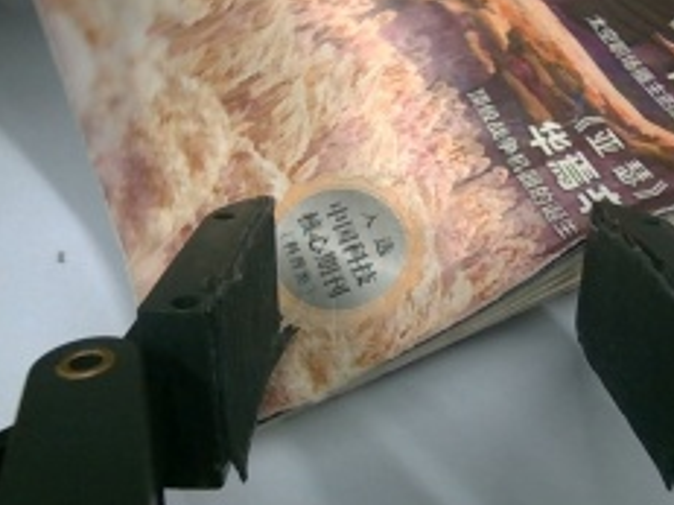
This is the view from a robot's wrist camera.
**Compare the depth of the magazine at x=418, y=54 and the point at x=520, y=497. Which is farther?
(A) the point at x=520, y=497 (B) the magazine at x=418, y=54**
B

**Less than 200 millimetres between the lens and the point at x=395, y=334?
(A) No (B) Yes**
B

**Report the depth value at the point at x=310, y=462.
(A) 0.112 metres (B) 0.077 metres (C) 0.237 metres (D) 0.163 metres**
A

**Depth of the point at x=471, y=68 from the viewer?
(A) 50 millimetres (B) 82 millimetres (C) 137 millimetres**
C

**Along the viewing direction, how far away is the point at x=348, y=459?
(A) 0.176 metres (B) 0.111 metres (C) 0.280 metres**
B

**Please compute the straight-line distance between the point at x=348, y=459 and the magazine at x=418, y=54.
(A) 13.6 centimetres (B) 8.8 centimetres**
B

